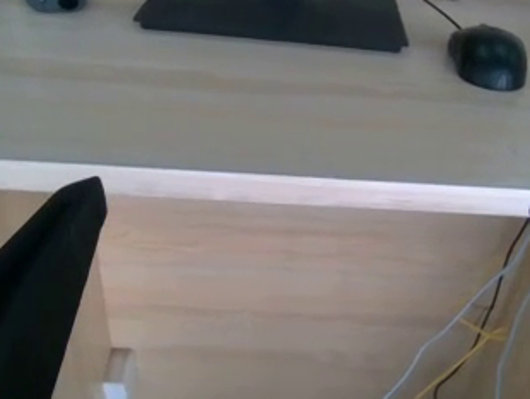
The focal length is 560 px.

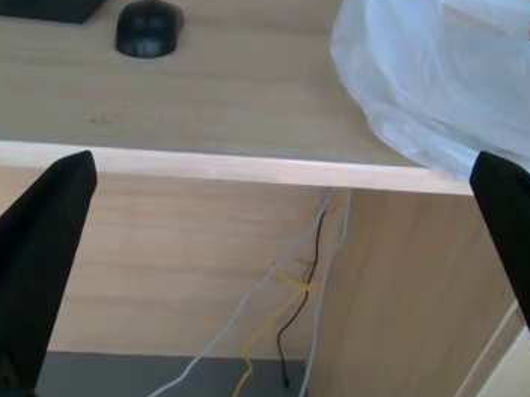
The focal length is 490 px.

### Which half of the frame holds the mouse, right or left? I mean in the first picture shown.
Right

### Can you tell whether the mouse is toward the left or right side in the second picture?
Left

